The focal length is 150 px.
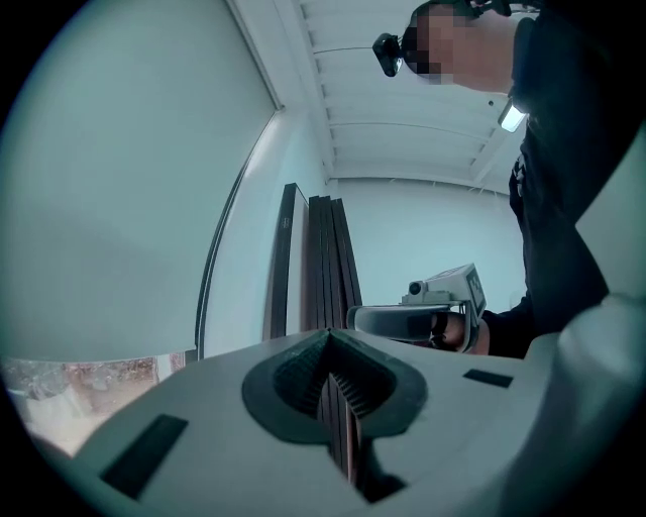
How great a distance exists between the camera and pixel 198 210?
1.699 feet

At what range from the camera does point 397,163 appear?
1.575 m

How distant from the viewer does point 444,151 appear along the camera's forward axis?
1.253m

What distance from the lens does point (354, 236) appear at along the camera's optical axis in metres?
1.631

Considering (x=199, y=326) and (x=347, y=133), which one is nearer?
(x=199, y=326)

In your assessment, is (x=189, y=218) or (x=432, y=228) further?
(x=432, y=228)

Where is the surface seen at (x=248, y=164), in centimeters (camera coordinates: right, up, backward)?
(-44.4, 55.1, -76.1)

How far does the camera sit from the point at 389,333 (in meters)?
0.117

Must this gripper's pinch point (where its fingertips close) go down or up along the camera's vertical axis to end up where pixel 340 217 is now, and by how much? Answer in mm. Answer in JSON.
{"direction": "up", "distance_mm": 255}

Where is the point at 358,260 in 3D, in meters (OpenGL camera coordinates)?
(0.358, -0.026, -1.553)

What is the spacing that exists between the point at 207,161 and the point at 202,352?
85.1 centimetres

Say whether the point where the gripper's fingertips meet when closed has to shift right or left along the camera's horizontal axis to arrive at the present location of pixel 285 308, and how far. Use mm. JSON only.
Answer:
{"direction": "left", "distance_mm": 159}

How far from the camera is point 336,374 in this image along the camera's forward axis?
0.094 meters

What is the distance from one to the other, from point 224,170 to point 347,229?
68.5 cm

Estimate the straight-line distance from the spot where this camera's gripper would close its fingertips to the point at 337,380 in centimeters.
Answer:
4.0

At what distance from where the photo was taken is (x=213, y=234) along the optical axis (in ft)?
2.008

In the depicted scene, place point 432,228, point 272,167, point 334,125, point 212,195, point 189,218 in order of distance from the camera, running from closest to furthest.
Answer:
point 189,218 → point 212,195 → point 272,167 → point 334,125 → point 432,228

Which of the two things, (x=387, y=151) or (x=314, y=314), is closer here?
(x=314, y=314)

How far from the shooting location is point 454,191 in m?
1.547

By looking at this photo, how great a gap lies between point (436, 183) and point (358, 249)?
4.695 feet

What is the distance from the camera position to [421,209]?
1.581m

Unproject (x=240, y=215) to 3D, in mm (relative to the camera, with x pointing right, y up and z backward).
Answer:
(-399, 201, -661)

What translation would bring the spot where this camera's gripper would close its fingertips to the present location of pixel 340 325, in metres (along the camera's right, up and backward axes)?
(0.061, -0.235, -0.500)

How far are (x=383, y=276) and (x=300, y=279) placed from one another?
41.28 inches

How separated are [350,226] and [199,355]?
1652 mm

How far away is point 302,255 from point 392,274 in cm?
108.3

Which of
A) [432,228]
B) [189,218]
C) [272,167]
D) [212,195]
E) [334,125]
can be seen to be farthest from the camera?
[432,228]
